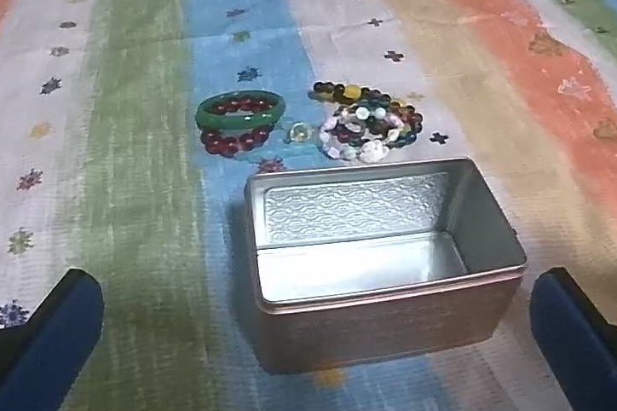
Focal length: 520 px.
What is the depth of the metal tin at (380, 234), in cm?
30.7
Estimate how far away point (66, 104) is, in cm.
42.2
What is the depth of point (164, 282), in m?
0.30
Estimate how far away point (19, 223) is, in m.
0.32
